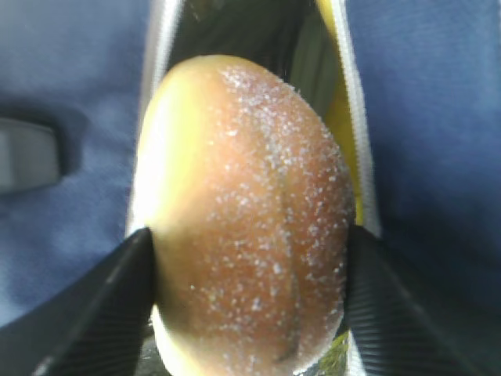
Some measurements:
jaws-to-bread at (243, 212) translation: 0.1 inches to the left, 1.0 inches up, 0.6 inches back.
